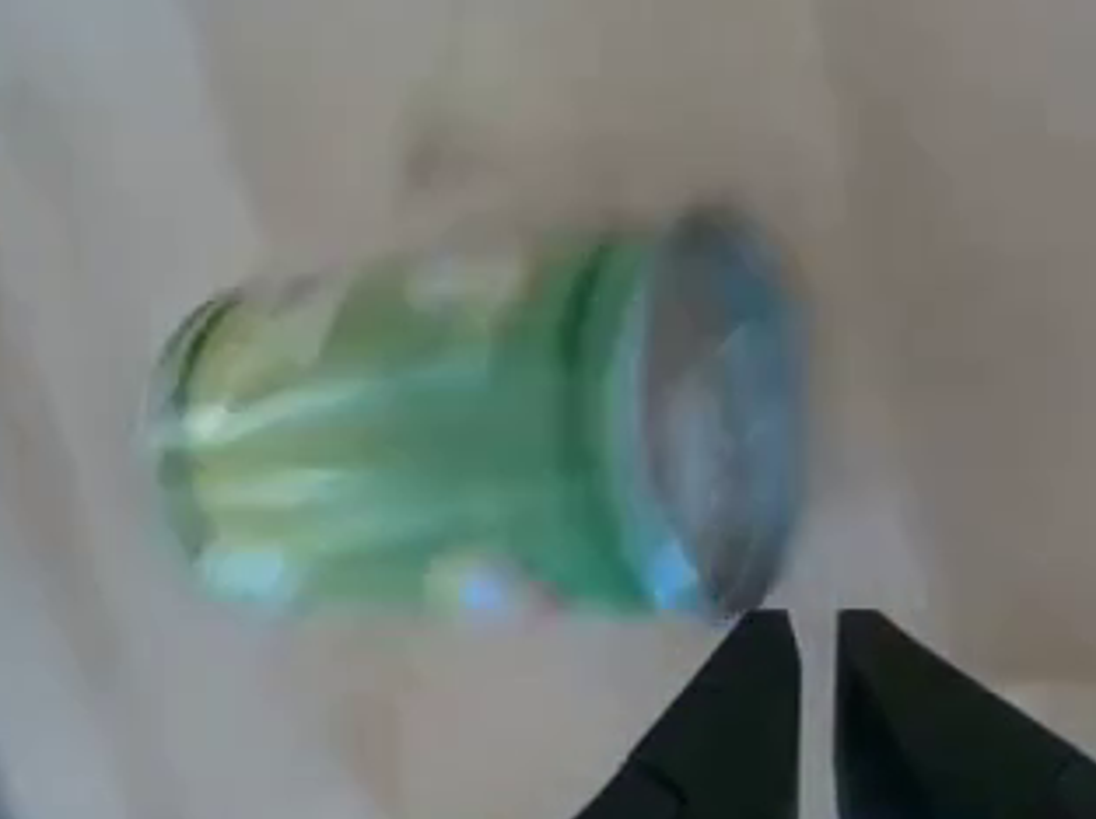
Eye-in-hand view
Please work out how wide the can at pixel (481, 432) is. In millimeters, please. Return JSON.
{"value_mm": 58}
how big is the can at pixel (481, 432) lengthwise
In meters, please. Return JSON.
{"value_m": 0.114}
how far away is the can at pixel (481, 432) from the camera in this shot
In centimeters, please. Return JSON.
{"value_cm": 16.6}
